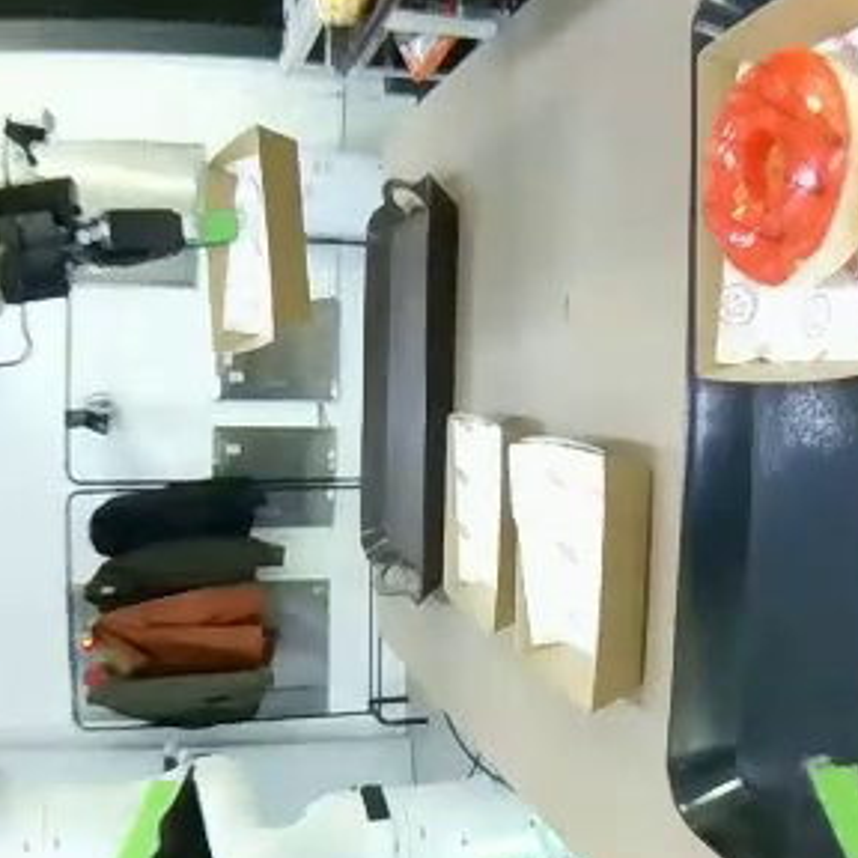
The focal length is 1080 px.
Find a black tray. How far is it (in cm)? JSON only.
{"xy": [397, 260], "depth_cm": 112.5}
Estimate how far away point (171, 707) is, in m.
4.220
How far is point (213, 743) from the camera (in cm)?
436.9
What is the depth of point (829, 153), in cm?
35.1
